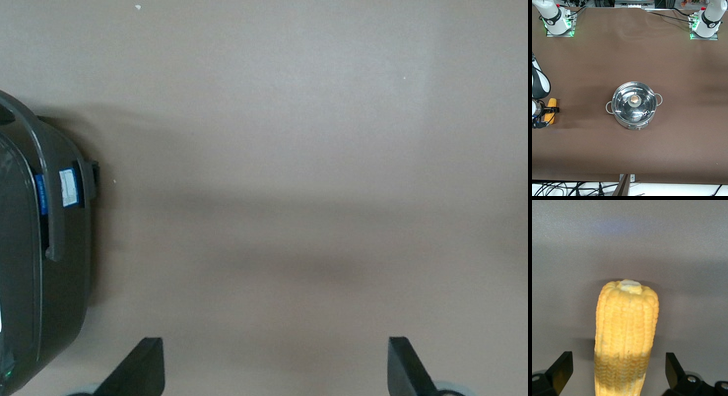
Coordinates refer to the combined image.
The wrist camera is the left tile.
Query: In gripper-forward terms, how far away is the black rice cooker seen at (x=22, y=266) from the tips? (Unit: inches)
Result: ~10in
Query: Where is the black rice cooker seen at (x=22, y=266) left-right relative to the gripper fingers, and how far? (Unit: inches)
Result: 12in to the left
